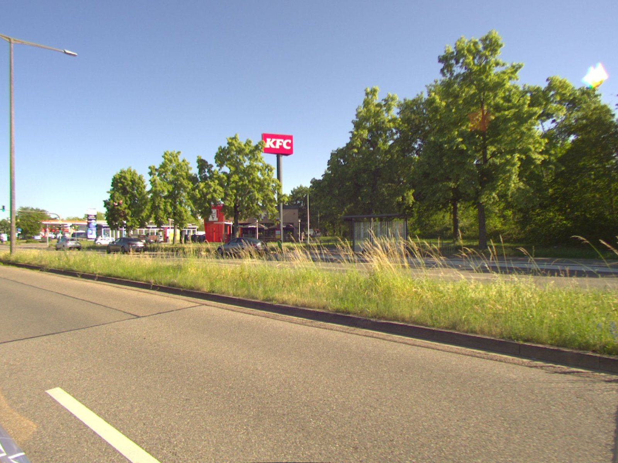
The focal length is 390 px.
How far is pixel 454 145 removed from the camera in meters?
21.4

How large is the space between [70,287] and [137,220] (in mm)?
46195

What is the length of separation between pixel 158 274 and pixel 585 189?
25.1m

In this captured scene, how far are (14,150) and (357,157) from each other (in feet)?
73.0

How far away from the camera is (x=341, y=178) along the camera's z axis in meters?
28.7

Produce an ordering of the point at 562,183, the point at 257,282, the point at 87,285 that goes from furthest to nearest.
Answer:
the point at 562,183 > the point at 87,285 > the point at 257,282

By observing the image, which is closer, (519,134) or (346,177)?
(519,134)

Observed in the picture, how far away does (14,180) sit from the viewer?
786 inches

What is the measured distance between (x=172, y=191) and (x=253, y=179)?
45.7 feet

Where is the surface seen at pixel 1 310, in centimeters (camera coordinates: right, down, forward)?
(-607, 151, 733)

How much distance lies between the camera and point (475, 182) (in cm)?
2164

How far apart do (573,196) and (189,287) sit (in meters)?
27.4

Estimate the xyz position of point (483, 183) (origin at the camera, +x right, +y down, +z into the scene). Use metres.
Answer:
(10.16, -2.74, 23.00)

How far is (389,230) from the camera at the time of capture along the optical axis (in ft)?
81.9

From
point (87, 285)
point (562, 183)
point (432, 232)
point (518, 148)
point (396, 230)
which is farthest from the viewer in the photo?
point (432, 232)

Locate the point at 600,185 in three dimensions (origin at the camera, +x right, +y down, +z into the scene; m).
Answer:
(16.57, -2.55, 22.81)

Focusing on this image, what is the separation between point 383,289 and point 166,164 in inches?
1731

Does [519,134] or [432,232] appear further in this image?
[432,232]

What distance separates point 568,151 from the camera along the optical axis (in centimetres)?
2937

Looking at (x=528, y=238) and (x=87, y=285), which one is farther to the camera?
(x=528, y=238)

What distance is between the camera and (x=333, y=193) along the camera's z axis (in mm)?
28128

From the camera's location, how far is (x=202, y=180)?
131 ft

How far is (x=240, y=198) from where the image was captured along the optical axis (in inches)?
1548
